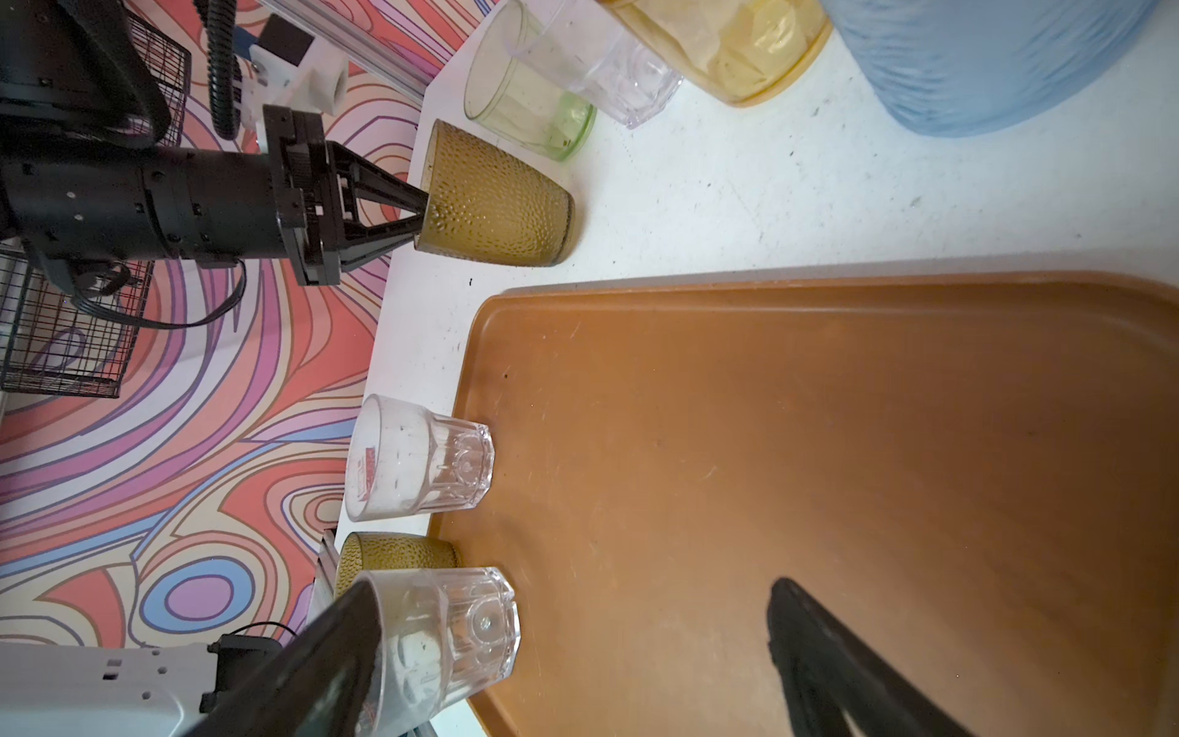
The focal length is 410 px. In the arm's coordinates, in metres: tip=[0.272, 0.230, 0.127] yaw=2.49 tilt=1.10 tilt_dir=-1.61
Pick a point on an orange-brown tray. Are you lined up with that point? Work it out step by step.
Orange-brown tray: at (831, 447)
Going straight down, the gripper lands at: (770, 568)
Offset right in the image ≈ 0.030 m
Offset up in the image ≈ 0.041 m
Image right, in the arm's axes = (cos(yaw), sin(yaw)) = (cos(2.49), sin(2.49)) = (-0.795, 0.606)
Image up, in the arm's axes = (-sin(yaw), cos(yaw)) = (-0.606, -0.795)
Move = offset right * image right + offset up * image up = 0.030 * (-0.795, 0.606) + 0.041 * (-0.606, -0.795) = (-0.049, -0.014) m
Target = tip + move = (0.272, 0.230) + (-0.049, -0.014) = (0.223, 0.216) m
Distance to move = sqrt((-0.049)^2 + (-0.014)^2) = 0.051 m
Lined up (within 0.02 m)? 0.051 >= 0.02, so no
